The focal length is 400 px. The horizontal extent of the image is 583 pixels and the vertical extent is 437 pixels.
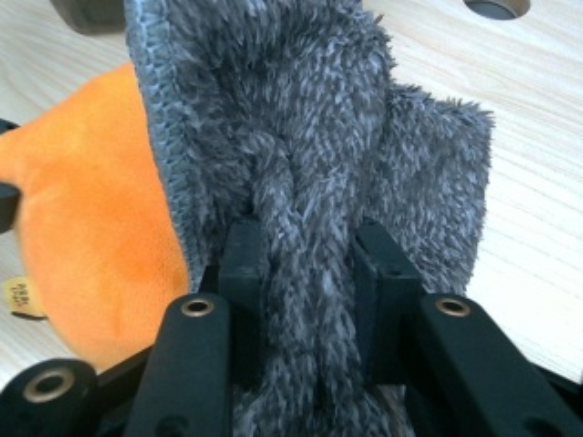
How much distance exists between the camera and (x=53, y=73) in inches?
10.55

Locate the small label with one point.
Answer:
(20, 295)

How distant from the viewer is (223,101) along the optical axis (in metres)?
0.092

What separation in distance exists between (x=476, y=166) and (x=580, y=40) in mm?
243

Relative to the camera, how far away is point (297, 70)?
9.8 cm

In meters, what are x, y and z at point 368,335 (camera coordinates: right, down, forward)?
(0.015, 0.023, 0.080)

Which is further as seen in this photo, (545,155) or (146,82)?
(545,155)

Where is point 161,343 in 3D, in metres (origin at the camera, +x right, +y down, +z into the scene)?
(-0.020, 0.019, 0.060)

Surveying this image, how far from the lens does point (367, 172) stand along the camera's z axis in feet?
0.327

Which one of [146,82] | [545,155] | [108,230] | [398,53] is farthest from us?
[398,53]

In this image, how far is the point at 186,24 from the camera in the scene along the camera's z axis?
0.081 metres

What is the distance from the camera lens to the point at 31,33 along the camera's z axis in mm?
287

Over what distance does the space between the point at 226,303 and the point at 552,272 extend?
0.663 ft

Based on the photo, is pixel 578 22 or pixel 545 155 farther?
pixel 578 22

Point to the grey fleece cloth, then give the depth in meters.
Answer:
[312,155], 0.097 meters

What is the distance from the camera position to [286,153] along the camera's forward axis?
0.098 meters

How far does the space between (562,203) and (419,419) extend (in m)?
0.210

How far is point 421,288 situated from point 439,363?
0.017 metres

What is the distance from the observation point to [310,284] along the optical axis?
0.087 meters
